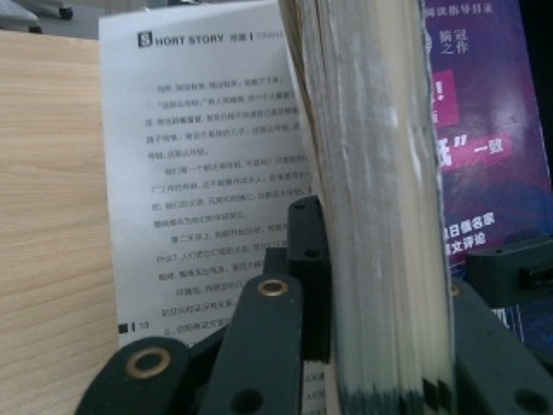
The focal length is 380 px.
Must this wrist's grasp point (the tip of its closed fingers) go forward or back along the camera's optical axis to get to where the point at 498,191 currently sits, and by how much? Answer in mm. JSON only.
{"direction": "forward", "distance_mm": 35}

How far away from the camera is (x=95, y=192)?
0.849ft

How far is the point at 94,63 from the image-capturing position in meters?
0.40

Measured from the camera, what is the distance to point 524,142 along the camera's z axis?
0.15m

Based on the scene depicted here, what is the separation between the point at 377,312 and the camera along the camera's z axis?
0.06 m

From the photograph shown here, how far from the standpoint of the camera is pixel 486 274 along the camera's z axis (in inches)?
5.46

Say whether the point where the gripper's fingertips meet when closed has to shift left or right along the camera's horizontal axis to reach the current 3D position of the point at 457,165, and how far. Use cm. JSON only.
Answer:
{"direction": "right", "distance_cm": 5.6}

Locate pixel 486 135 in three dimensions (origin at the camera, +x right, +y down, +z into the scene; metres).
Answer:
(0.085, -0.029, 0.147)

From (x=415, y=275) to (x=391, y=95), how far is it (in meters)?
0.03

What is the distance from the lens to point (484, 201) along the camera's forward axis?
147 mm

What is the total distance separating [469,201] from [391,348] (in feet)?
0.35

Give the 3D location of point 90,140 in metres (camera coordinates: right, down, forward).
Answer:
(-0.145, -0.052, 0.300)

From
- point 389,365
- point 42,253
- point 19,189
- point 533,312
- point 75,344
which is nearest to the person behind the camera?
point 389,365

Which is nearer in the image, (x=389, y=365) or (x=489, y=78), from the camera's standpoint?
(x=389, y=365)

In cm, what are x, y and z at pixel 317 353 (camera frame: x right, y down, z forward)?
(0.8, 3.0, 7.7)

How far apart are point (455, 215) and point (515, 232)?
1.16 inches

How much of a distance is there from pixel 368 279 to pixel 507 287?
0.10 meters

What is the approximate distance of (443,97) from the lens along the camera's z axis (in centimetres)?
14.3

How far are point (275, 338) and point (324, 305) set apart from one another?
0.02 m

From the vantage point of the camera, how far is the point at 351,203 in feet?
0.22

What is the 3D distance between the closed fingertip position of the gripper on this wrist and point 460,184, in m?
0.07

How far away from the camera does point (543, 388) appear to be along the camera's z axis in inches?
1.87

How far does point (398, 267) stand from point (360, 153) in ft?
0.07

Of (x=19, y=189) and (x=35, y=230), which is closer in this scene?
(x=35, y=230)

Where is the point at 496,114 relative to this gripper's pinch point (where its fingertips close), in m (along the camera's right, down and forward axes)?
(0.074, -0.045, 0.035)

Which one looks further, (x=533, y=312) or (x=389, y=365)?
(x=533, y=312)

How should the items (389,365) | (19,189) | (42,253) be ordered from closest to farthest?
(389,365)
(42,253)
(19,189)
